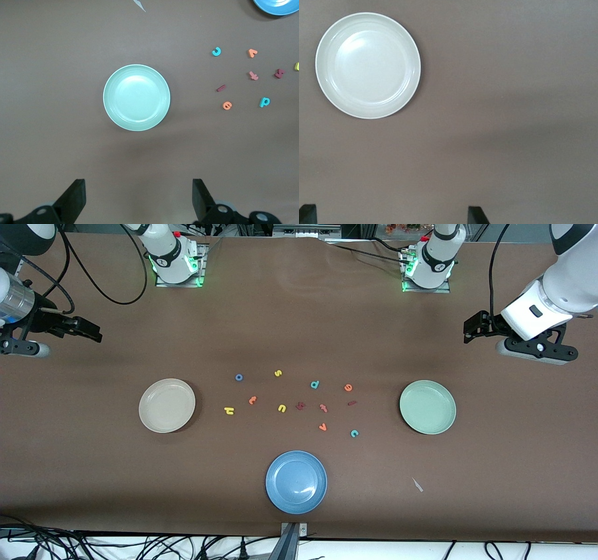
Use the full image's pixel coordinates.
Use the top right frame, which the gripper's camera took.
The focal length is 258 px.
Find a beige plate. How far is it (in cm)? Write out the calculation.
Position in the image: (368, 66)
Edge pixels: (315, 65), (421, 65)
Span in pixels = 421 - 315 = 106 px
Real span ≈ 20.0 cm
Depth = focal length * real span / span in pixels = 258 * 20.0 / 106 = 48.7 cm
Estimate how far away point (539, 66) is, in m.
0.512
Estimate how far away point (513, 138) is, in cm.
55.4
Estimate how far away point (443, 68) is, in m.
0.511
